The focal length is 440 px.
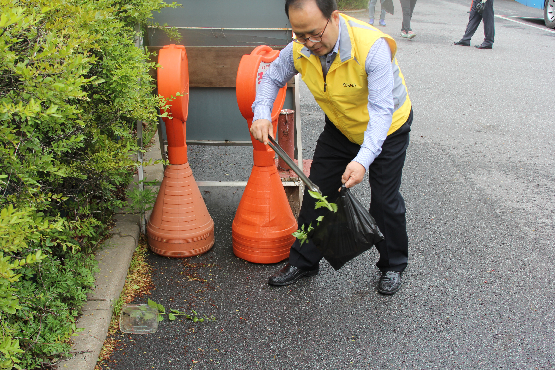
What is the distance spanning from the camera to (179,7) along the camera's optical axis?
3.75m

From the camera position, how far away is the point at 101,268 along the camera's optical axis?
107 inches

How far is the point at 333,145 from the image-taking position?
2.72 meters

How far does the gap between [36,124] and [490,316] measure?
2710 millimetres

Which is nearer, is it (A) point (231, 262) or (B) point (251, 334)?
(B) point (251, 334)

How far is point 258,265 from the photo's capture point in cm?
313

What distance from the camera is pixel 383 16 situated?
1307 centimetres

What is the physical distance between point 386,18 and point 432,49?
469cm

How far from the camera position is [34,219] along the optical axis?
193 cm

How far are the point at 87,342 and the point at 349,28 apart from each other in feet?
6.69

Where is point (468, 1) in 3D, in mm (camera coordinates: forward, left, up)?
(18406, -8053, 7711)

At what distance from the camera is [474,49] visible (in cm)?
1048

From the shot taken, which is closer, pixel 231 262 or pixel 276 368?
pixel 276 368

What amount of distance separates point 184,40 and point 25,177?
7.84 ft

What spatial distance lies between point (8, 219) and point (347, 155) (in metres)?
1.84

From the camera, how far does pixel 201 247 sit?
3.15 metres

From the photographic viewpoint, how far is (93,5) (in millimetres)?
2158

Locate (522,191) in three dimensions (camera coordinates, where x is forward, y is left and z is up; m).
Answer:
(4.38, -2.46, -0.06)

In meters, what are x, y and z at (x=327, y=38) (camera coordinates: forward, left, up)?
(2.13, -0.24, 0.71)

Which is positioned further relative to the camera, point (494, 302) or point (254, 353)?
point (494, 302)

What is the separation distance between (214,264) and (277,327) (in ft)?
2.52
